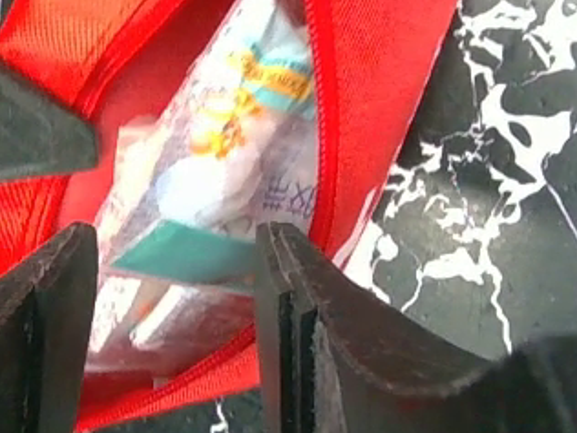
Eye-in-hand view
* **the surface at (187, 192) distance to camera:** 0.162 m
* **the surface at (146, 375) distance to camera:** 0.200 m
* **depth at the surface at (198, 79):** 0.158 m
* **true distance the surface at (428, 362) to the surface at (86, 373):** 0.140 m
